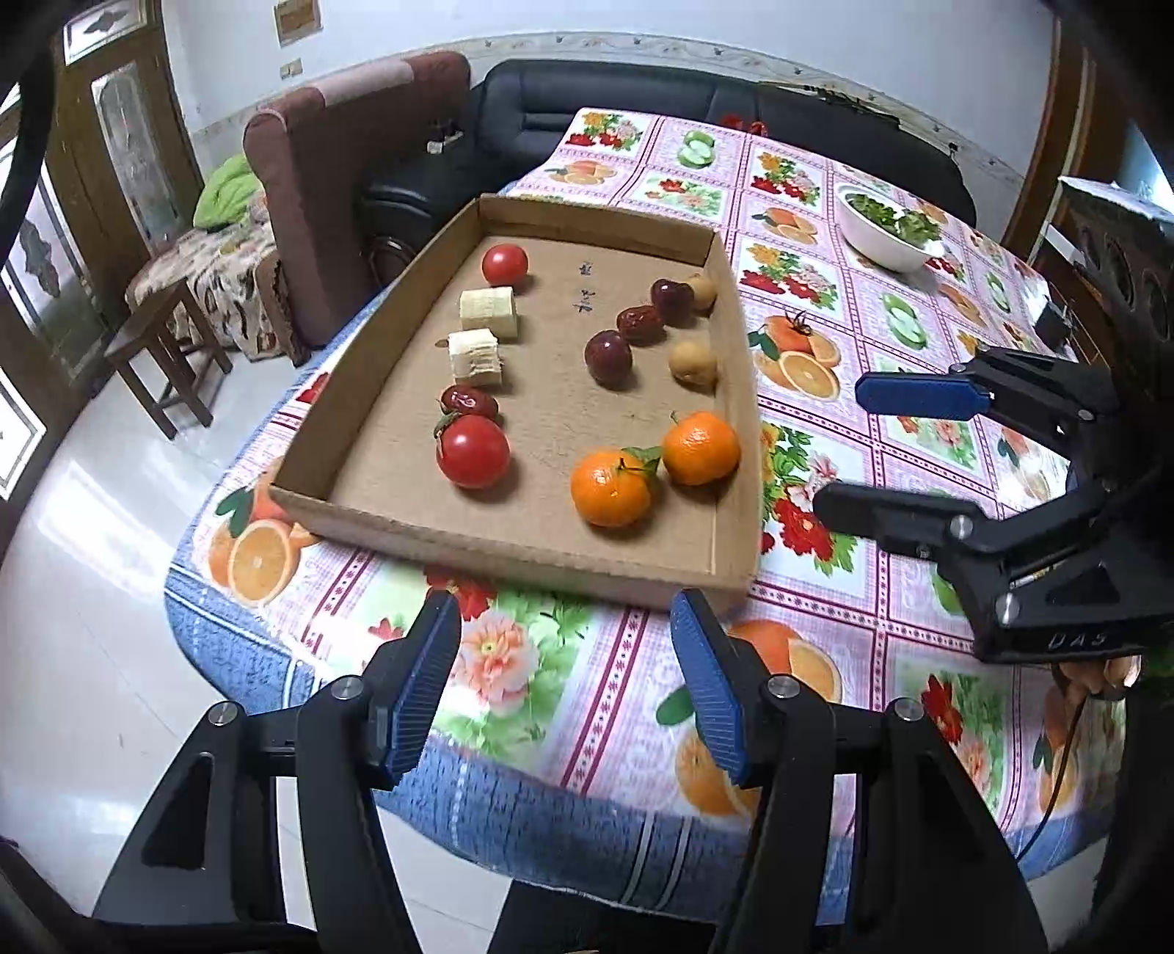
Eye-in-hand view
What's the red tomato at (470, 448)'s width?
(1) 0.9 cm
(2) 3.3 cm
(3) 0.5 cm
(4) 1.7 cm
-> (2)
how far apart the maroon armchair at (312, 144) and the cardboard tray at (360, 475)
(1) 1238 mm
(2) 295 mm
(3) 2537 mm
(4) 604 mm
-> (1)
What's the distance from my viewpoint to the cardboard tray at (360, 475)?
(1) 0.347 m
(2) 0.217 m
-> (2)
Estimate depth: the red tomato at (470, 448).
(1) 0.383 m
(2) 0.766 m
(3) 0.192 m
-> (3)
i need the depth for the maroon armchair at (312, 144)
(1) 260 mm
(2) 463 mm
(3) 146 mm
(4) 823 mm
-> (4)
